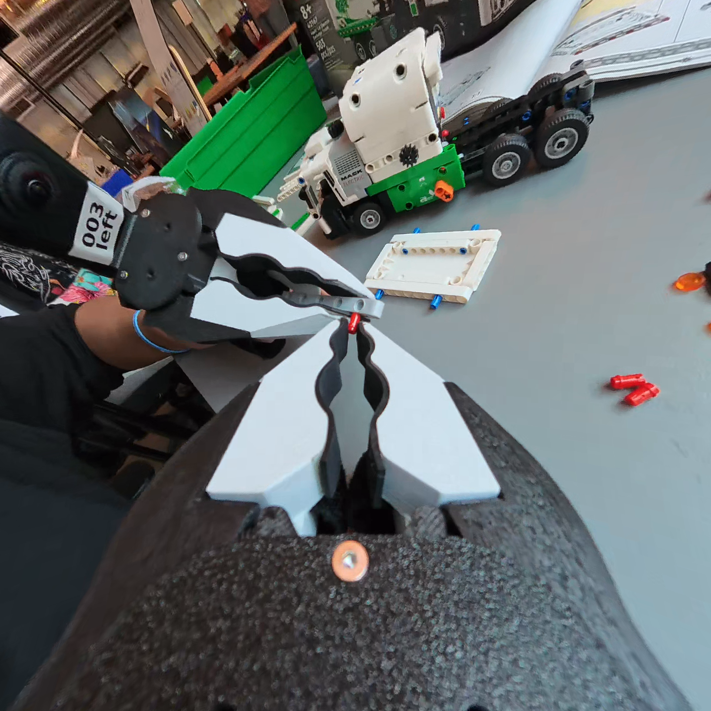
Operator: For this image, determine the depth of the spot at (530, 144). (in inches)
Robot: 8.1 inches
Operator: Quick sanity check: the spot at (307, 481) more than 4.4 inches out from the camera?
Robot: No
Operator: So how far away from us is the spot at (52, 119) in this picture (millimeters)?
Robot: 4296 millimeters
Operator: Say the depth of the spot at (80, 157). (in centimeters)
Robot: 234.1 centimeters
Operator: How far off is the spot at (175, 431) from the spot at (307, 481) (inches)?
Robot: 27.2 inches
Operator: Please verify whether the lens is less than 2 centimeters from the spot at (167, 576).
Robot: No
